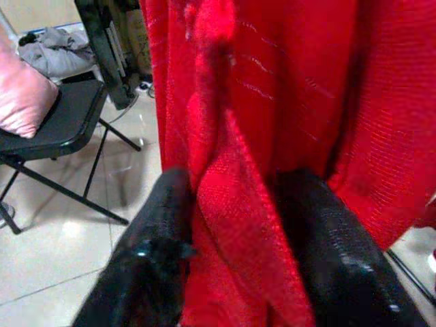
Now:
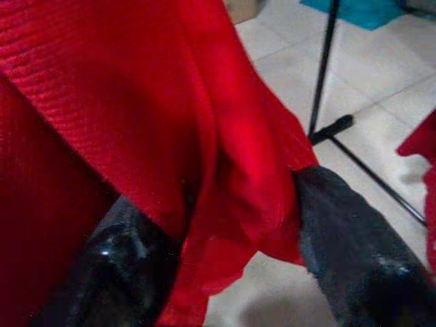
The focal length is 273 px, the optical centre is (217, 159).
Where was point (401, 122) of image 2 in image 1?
hidden
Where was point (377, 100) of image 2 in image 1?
hidden
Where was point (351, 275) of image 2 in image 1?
on the gripper
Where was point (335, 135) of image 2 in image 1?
hidden
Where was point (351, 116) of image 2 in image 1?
hidden
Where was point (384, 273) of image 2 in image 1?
on the gripper
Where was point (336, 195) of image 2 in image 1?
on the gripper
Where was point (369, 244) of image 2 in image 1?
on the gripper
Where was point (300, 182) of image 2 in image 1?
on the gripper
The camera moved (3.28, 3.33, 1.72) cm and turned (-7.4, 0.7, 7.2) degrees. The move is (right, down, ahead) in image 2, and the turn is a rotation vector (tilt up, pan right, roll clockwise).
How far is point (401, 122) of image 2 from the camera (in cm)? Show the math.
In image 1: hidden, so can't triangulate
Depth by eye ≈ 90.8 cm
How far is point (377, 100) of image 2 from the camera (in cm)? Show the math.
In image 1: hidden, so can't triangulate
Depth by eye ≈ 97.2 cm
